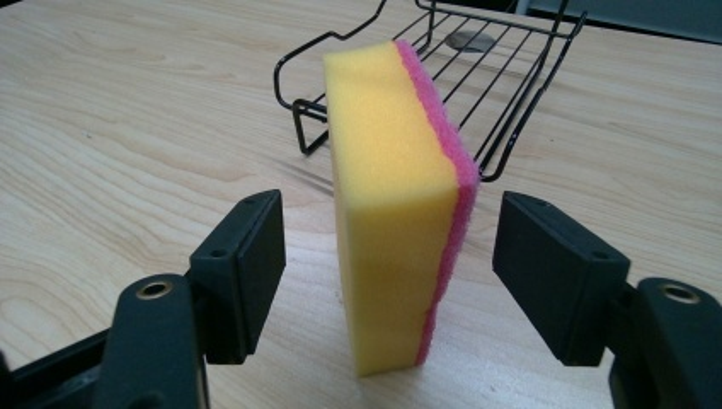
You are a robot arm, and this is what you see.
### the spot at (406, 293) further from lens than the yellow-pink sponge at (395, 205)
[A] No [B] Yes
[B]

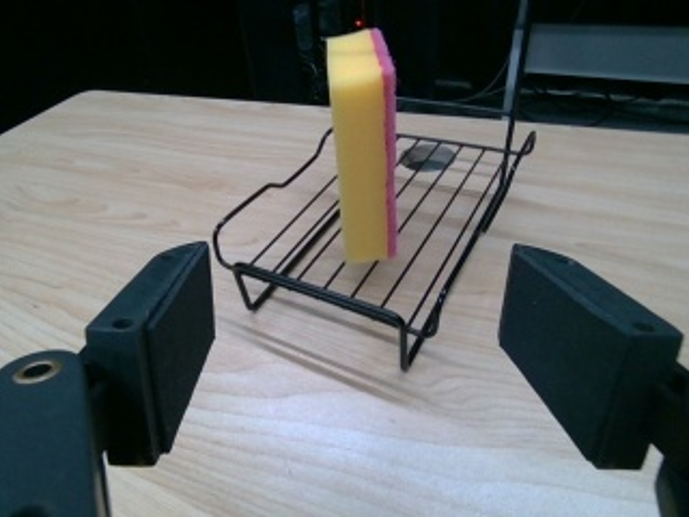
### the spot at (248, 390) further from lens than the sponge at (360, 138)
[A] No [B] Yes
[B]

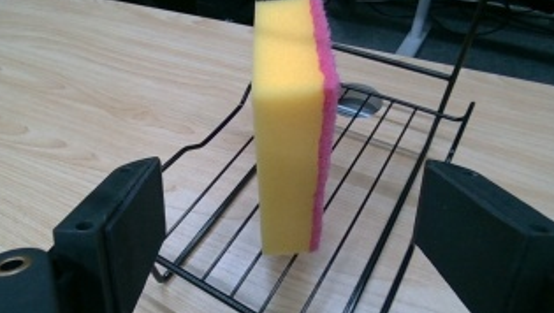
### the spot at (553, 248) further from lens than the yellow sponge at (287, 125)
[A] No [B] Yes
[A]

